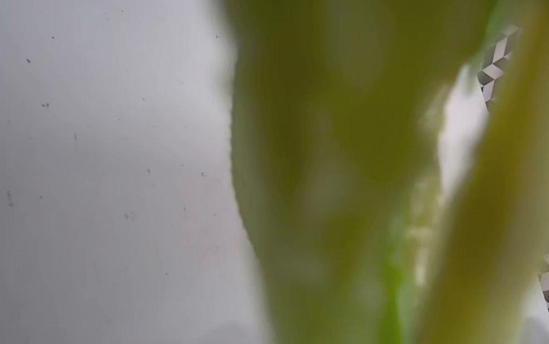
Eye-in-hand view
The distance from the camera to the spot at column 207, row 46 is 26 cm.
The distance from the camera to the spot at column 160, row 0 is 25 cm.
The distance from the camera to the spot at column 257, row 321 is 21 cm.
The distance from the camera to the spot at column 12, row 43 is 19 cm.
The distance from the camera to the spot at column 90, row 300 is 17 cm.
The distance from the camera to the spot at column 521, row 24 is 7 cm.
